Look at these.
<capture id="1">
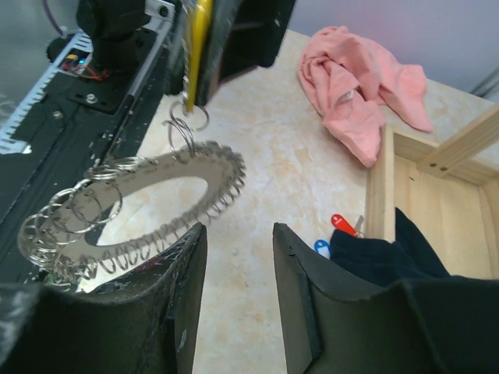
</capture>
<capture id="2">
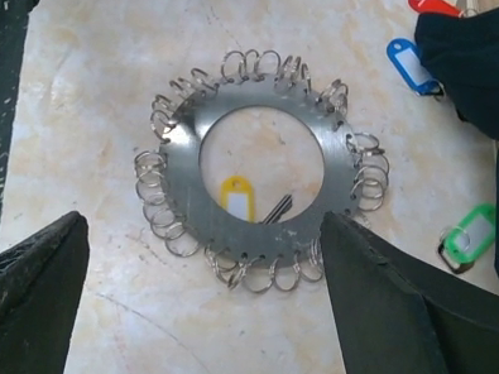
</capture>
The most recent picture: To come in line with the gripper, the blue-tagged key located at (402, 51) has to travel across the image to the left.
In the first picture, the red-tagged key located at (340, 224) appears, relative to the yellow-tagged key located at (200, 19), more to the right.
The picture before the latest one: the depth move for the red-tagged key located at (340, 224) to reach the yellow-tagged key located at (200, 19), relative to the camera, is closer
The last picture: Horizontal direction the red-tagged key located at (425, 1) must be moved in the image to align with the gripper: left.
